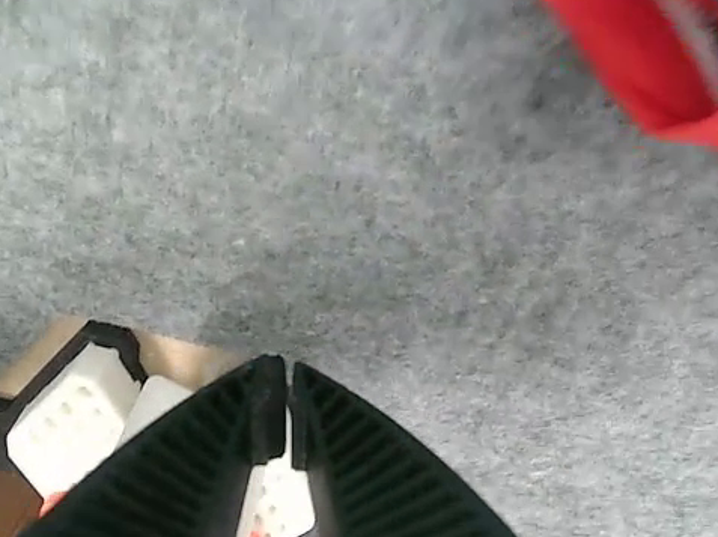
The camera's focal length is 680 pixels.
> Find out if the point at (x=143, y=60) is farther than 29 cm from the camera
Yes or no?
no
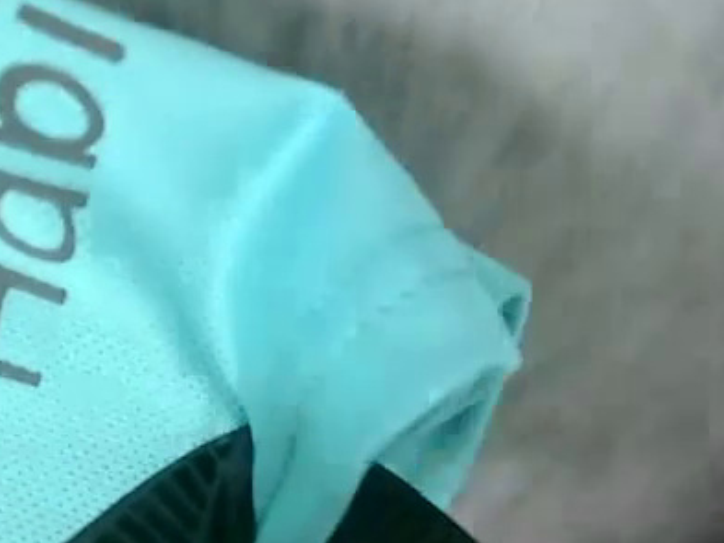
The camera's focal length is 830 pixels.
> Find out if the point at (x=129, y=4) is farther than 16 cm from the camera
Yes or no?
no
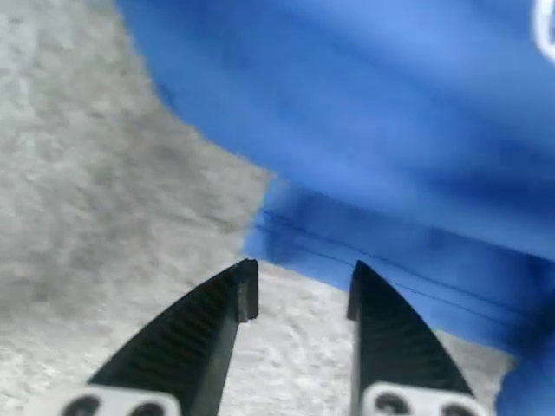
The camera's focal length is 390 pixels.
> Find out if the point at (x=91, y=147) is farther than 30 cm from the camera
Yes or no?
no
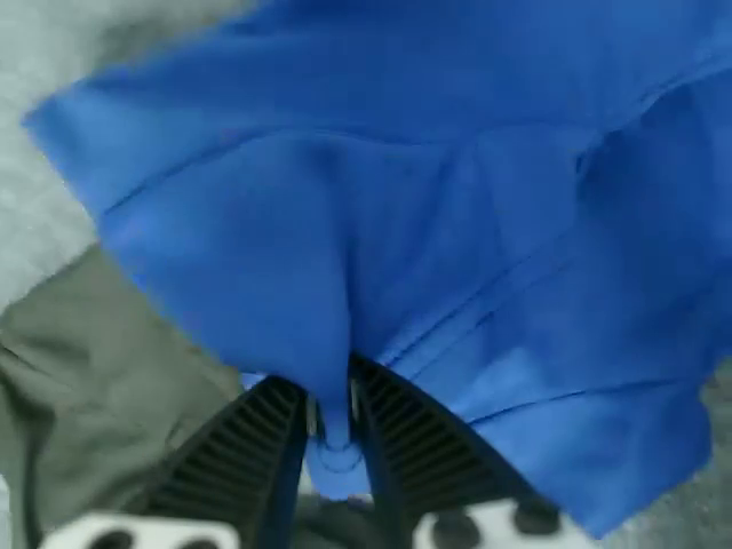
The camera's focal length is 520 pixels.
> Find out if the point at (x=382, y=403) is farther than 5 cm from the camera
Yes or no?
yes
